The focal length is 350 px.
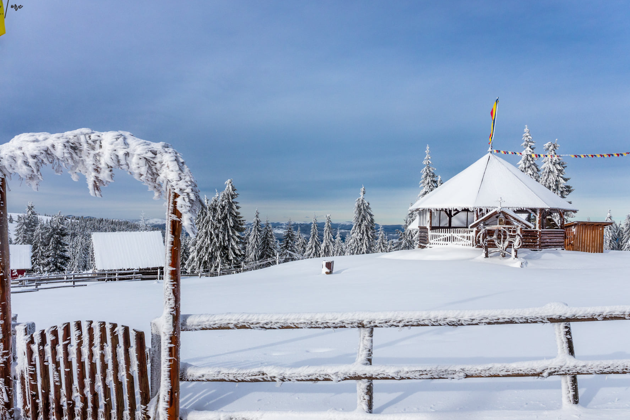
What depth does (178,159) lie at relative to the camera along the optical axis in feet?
12.2

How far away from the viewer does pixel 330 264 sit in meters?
19.2

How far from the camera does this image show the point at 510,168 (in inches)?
982

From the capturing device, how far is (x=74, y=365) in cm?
359

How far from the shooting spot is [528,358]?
5.39 m

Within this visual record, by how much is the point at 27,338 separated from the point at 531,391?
19.1 feet

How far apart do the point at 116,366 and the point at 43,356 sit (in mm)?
826

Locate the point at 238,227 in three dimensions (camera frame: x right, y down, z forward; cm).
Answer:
(-882, 199, 4082)

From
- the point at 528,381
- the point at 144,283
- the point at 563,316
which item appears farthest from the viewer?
the point at 144,283

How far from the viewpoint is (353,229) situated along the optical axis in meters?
49.3

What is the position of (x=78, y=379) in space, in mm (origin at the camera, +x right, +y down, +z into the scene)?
(-2417, 1732, 3576)

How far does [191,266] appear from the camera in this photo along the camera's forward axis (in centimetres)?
4038

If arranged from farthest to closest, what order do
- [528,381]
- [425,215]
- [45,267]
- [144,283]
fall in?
[45,267] → [425,215] → [144,283] → [528,381]

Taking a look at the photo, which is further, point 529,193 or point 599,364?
point 529,193

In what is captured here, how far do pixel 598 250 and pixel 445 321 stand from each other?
93.8 ft

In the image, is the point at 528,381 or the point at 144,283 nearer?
the point at 528,381

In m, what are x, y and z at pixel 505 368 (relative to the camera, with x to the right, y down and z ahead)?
(1.93, 1.60, 3.51)

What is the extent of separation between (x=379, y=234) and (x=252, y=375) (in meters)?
52.1

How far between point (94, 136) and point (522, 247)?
957 inches

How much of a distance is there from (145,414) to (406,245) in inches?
1961

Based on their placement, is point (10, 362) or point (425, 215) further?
point (425, 215)

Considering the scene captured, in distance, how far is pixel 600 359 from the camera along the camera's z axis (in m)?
5.49

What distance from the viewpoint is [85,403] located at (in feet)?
11.8
